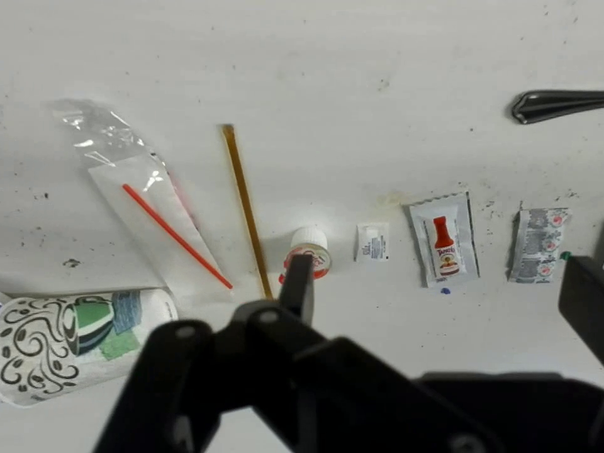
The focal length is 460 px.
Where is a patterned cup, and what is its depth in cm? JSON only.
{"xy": [65, 341], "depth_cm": 34.6}
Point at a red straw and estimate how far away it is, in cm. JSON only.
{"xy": [132, 192], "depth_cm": 32.0}
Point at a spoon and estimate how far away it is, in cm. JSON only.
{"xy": [545, 104], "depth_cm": 29.2}
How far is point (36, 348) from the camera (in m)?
0.345
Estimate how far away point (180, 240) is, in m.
0.346
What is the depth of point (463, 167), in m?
0.322
